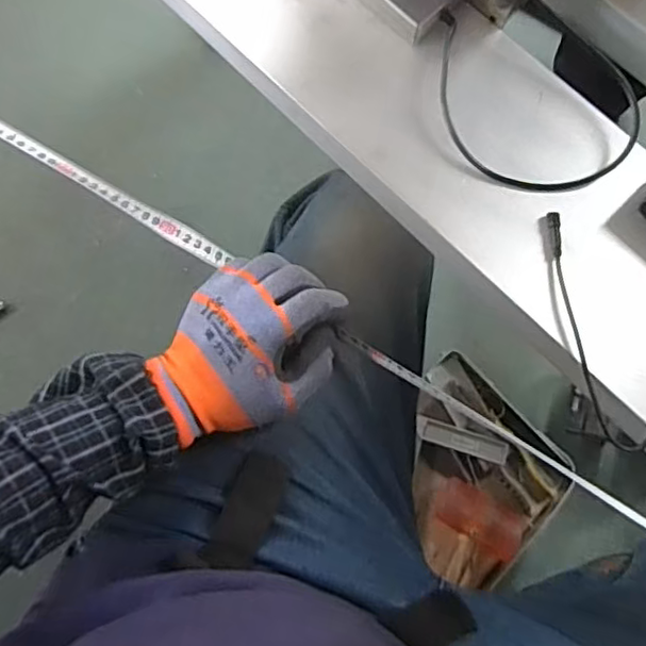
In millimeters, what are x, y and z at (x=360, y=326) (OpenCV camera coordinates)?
(32, -4, 523)

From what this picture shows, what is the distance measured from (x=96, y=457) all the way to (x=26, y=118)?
2.857 feet

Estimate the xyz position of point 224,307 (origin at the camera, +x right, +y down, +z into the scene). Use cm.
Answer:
(-6.6, -1.8, 46.2)

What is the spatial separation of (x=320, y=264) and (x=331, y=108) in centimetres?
13.1

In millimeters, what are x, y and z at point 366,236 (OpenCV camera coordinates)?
(38, -76, 520)

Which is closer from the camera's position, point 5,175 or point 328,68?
point 328,68

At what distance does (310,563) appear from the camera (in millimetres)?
475

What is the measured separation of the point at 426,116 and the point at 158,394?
263 mm

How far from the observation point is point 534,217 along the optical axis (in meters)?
0.428

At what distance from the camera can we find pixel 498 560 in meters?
0.892

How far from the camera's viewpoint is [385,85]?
1.458ft

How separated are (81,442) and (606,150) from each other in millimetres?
394

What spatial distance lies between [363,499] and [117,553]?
0.569 feet

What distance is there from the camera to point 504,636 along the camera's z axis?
0.495 metres

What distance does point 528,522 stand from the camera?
894 mm

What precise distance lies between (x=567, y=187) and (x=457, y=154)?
3.13 inches

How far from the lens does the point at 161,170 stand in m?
1.094

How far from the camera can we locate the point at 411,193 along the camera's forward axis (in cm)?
43.6

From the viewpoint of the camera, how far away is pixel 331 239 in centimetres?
52.4

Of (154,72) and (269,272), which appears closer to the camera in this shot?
(269,272)
